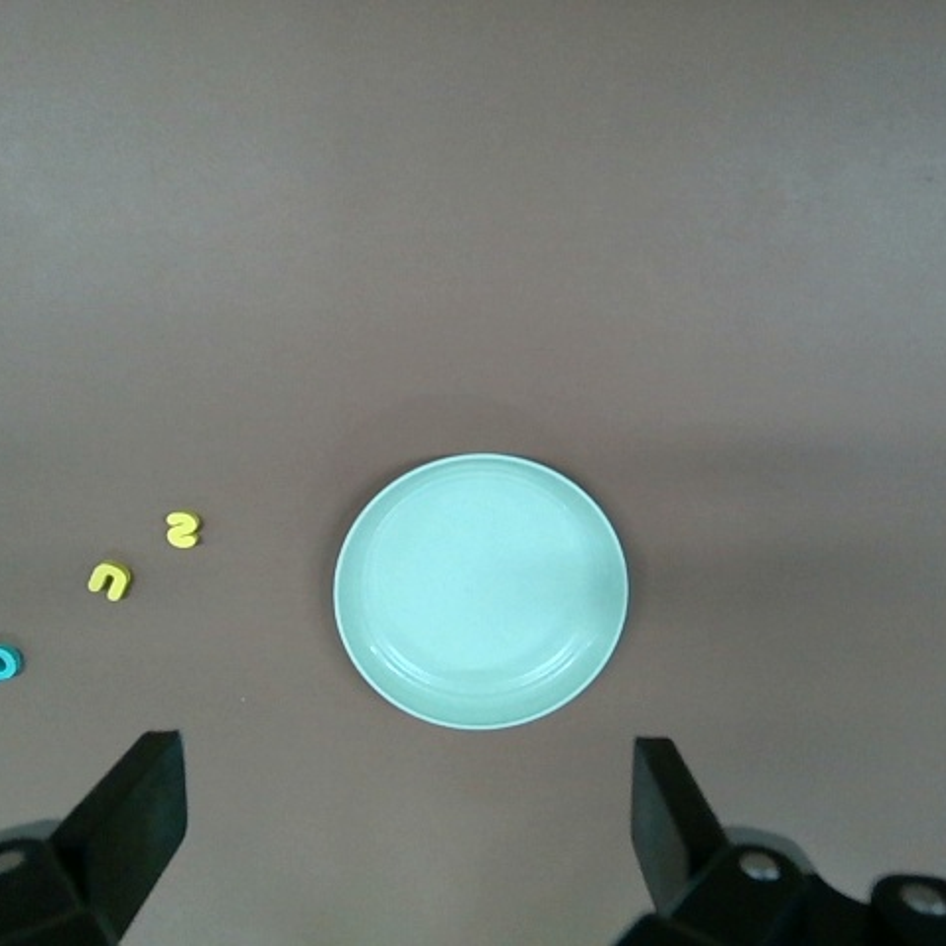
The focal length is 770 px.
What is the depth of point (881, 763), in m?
0.569
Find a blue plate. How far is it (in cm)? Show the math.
Location: (481, 576)
Edges: (336, 591), (627, 591)
Size in pixels = 627 - 336 = 291 px
Physical size: about 19.6 cm
Distance from the camera = focal length * physical size / size in pixels = 770 * 19.6 / 291 = 51.9 cm
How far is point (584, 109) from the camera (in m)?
0.468
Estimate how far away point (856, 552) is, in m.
0.533
